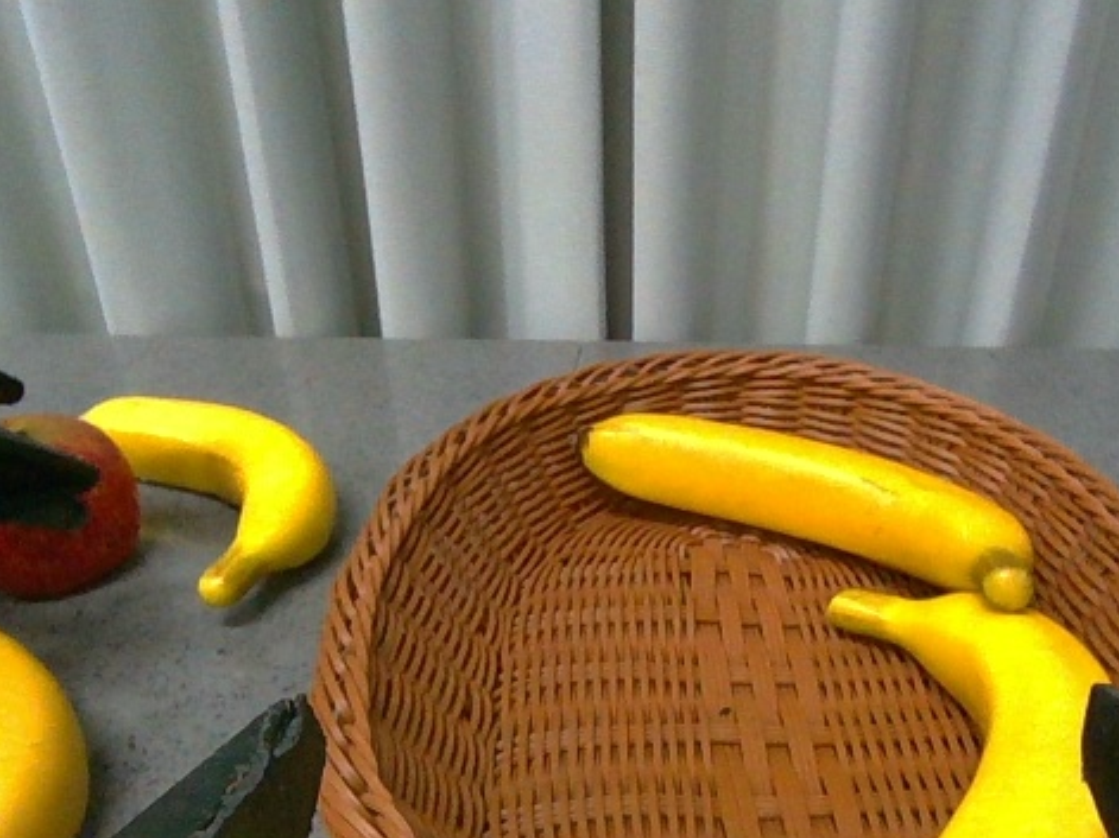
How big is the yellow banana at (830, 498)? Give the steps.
Real span: about 17.6 cm
Endpoints: (595, 427), (1032, 560)
Span in the image = sqrt((1032 - 595)^2 + (560 - 427)^2) = 457 px
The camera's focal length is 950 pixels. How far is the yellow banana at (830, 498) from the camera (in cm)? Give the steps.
Distance = focal length * real span / span in the image = 950 * 17.6 / 457 = 36.6 cm
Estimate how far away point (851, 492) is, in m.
0.359
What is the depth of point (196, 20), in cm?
57.3
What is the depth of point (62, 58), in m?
0.549
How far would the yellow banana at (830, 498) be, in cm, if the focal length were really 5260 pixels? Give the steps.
Distance = focal length * real span / span in the image = 5260 * 17.6 / 457 = 202.6 cm
